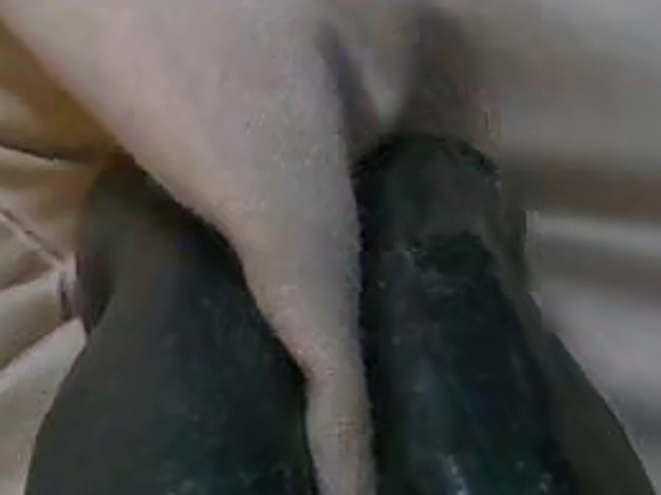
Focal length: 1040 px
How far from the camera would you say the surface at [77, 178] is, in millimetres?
93 millimetres
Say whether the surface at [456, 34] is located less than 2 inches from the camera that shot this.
no
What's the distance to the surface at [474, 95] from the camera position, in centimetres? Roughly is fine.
10 centimetres
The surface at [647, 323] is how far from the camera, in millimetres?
98 millimetres
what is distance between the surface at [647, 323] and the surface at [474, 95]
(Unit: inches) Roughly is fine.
1 inch
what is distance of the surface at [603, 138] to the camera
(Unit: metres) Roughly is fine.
0.10 metres
